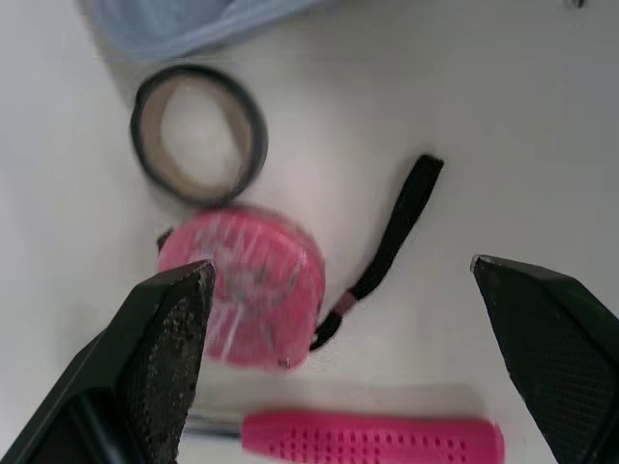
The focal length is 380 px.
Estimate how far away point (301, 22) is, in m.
0.099
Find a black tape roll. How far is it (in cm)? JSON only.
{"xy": [244, 116], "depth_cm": 11.1}
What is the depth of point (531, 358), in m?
0.078
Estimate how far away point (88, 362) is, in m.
0.059
